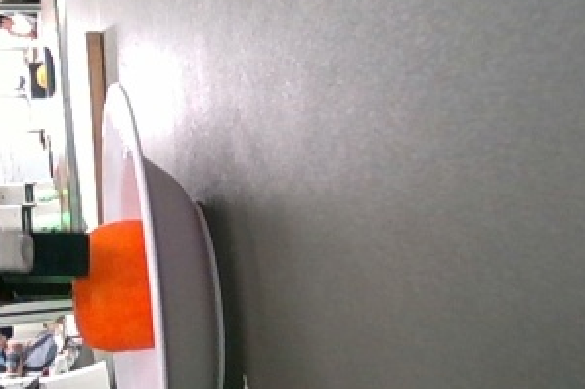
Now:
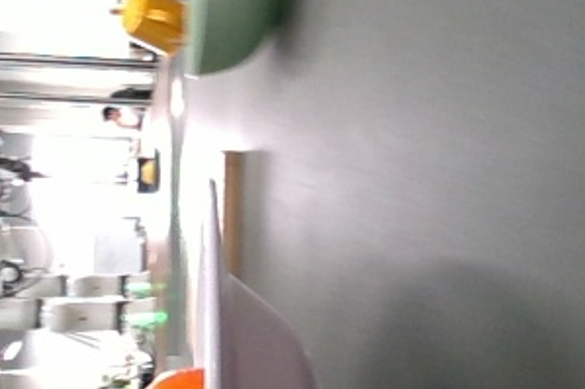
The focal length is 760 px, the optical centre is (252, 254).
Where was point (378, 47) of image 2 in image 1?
out of view
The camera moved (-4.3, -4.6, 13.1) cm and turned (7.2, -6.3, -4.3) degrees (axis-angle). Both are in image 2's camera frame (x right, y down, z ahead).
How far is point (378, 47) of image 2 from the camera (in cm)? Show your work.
Match in image 1: out of view, so can't triangulate
Depth by eye ≈ 30.2 cm
